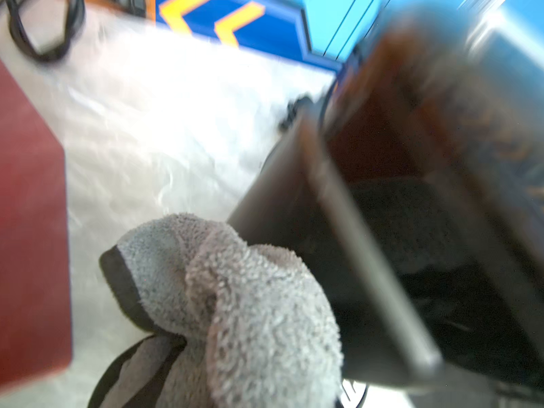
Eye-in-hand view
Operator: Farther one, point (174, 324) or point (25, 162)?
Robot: point (25, 162)
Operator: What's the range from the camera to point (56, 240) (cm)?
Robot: 20.2
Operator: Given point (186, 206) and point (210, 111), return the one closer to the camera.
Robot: point (186, 206)
